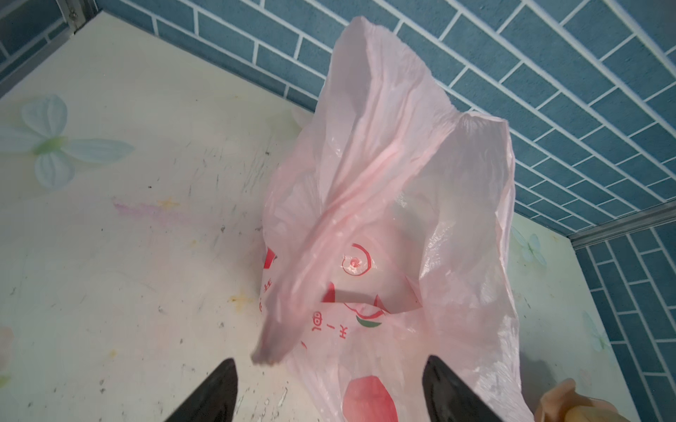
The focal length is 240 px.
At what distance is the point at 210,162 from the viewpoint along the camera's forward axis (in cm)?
32.6

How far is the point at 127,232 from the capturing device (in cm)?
25.6

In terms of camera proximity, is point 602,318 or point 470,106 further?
point 602,318

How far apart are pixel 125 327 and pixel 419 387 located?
0.287 meters

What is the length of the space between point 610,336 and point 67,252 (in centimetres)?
106.1

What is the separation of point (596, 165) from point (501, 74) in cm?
32.4

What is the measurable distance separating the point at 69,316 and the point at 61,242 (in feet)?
0.230

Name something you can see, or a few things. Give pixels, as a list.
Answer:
- loose twisted handle (278,339)

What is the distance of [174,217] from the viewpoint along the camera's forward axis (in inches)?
11.05

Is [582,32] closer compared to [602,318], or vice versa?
[582,32]

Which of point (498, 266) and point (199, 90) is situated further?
point (199, 90)

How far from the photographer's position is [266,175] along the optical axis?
35.4 centimetres

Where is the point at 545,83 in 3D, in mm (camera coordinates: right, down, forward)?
(344, -219, 378)

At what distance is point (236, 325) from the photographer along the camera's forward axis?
0.262 m

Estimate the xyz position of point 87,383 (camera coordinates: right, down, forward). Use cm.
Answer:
(-20.7, 12.2, 20.1)

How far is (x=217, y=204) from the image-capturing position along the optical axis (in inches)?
12.07

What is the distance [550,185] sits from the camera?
55.5 cm

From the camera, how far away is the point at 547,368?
440 mm
